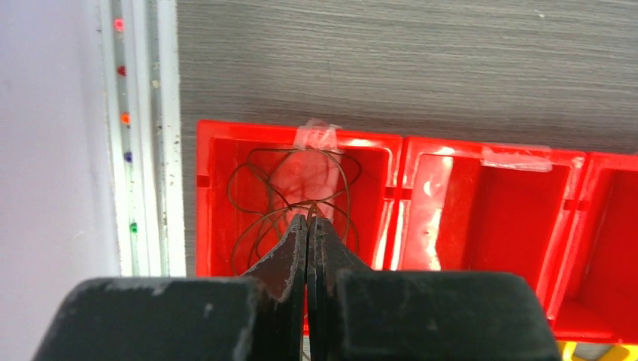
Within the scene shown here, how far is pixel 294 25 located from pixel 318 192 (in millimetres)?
132

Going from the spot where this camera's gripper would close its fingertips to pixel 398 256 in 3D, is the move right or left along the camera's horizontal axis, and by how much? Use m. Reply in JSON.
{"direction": "right", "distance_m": 0.055}

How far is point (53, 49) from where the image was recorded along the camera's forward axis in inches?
8.86

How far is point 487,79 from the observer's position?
26.6cm

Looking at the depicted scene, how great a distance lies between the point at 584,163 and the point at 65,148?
0.362 meters

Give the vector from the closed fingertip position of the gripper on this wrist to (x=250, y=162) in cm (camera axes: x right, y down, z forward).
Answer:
(-5.1, -3.4, 10.8)

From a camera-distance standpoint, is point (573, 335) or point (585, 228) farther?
point (585, 228)

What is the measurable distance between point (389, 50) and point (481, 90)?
85 mm

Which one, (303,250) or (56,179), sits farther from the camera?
(56,179)

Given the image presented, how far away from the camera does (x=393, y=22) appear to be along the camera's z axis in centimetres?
24.9

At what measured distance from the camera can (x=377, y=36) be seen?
0.823ft

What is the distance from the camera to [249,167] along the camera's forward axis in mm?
259

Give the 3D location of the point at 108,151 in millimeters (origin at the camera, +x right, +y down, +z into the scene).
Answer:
(-192, -27, 294)

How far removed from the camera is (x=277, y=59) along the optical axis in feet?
0.819

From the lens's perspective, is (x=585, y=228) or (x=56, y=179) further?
(x=585, y=228)

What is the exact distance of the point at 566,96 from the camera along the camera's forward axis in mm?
275

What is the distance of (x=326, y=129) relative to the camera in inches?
7.41

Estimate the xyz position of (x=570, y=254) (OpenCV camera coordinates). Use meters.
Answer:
(0.171, 0.050, 0.218)

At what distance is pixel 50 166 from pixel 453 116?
0.309 meters

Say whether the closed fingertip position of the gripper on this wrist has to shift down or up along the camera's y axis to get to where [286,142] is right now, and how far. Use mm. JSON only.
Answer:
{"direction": "up", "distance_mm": 41}

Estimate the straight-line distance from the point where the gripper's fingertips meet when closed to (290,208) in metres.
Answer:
0.128

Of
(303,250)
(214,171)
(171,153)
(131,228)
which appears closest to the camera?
(303,250)

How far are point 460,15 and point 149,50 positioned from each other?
24.4 centimetres

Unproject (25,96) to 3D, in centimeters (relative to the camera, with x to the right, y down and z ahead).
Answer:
(-18.6, -5.4, 20.4)

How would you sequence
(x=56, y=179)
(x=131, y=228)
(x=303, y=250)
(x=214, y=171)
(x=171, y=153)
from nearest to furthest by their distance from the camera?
1. (x=303, y=250)
2. (x=214, y=171)
3. (x=56, y=179)
4. (x=171, y=153)
5. (x=131, y=228)

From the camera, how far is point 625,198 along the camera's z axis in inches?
11.22

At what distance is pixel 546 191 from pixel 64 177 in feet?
1.148
